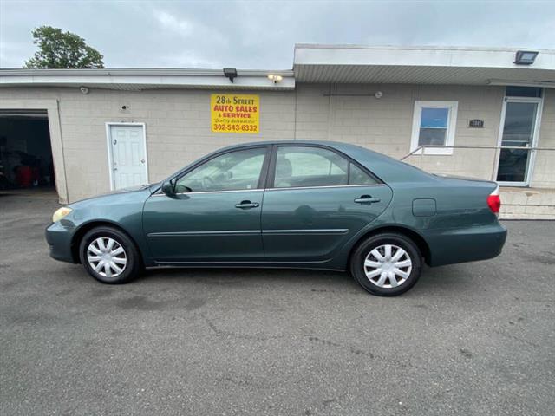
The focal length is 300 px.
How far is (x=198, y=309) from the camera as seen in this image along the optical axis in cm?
281

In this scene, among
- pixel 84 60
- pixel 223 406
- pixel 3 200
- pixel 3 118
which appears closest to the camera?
pixel 223 406

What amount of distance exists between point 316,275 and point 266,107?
508 cm

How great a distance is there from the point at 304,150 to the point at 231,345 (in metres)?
1.98

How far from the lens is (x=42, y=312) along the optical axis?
2768 millimetres

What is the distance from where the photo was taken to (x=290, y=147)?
10.6 ft

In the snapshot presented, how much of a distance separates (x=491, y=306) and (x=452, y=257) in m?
0.57

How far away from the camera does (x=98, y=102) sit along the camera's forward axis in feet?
24.9

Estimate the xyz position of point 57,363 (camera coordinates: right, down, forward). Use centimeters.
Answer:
(-152, 108, 210)

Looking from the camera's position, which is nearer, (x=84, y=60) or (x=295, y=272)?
(x=295, y=272)

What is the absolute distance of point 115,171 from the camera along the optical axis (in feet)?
25.9

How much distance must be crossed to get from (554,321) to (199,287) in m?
3.33

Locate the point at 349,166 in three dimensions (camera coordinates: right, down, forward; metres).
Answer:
(0.74, -0.42, 3.08)

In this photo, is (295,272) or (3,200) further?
(3,200)

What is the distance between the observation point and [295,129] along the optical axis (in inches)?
296

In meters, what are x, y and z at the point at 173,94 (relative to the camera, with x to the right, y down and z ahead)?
(-2.59, -2.80, 7.50)

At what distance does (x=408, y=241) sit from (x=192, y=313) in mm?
2178

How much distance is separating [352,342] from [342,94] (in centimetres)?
635

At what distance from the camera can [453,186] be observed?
2.97 meters

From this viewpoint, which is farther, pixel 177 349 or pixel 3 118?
pixel 3 118

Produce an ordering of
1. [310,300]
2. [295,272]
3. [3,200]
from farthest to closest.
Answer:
[3,200]
[295,272]
[310,300]

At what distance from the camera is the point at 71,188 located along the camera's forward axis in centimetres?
805

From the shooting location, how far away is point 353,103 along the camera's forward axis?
24.2ft
